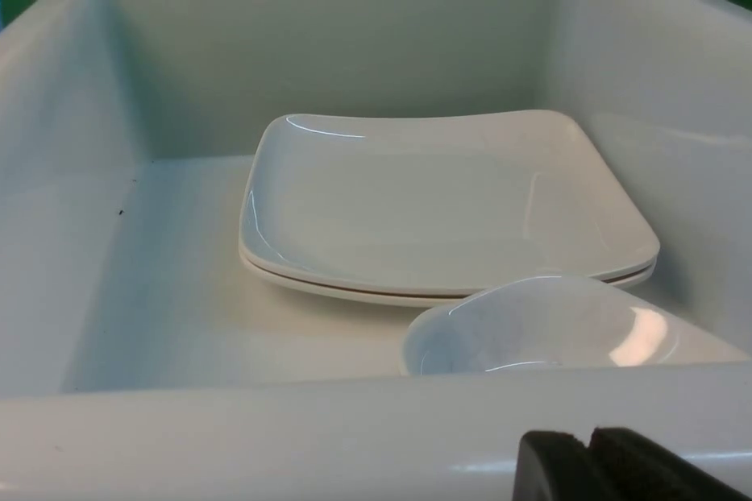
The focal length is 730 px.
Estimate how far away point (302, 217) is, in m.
0.47
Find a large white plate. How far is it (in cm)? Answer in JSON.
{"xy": [450, 206], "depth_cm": 48.2}
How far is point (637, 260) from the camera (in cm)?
38.6
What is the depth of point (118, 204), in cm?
51.9
